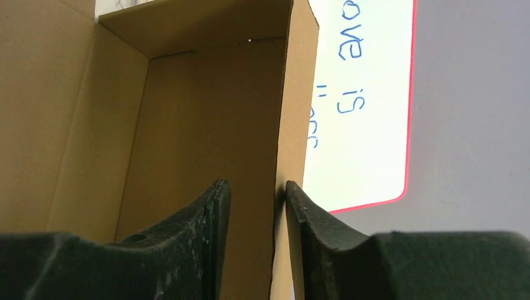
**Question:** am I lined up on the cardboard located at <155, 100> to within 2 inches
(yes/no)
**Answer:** no

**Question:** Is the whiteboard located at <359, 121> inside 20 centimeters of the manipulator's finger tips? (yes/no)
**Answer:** no

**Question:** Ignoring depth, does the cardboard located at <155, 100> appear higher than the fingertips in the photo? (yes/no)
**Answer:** yes

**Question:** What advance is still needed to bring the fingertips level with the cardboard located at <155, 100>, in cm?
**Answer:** 13 centimeters

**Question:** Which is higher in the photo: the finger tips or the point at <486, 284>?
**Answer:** the finger tips

